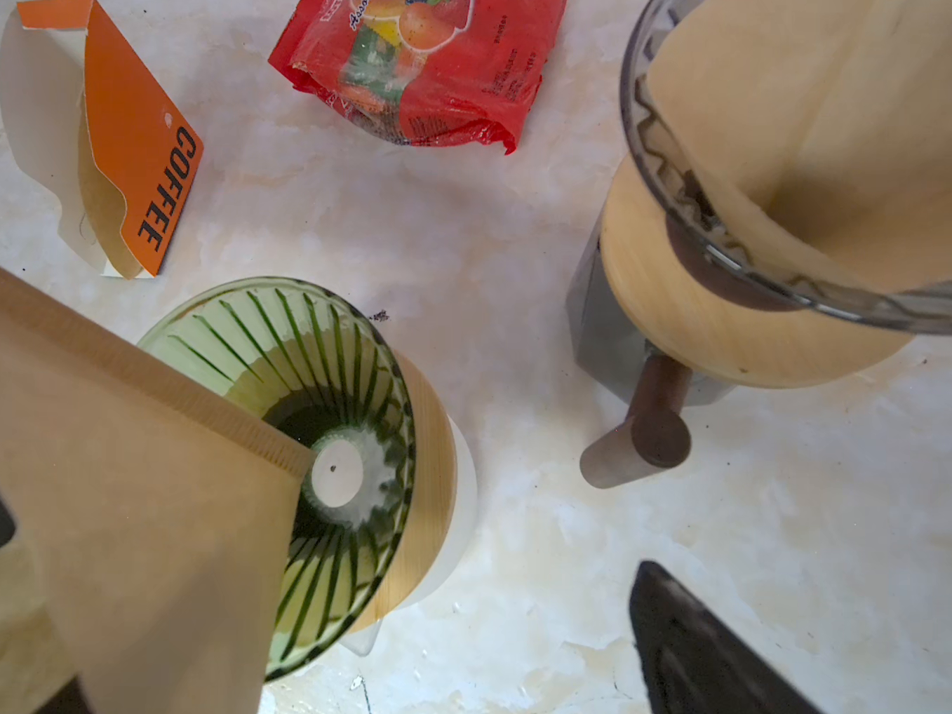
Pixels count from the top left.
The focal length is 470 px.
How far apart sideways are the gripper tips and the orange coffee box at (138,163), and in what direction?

Left: 17.6 cm.

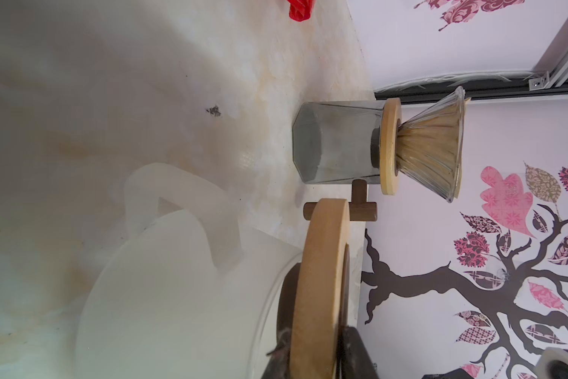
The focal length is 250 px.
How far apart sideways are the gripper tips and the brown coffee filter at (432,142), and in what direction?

Right: 11.1 cm.

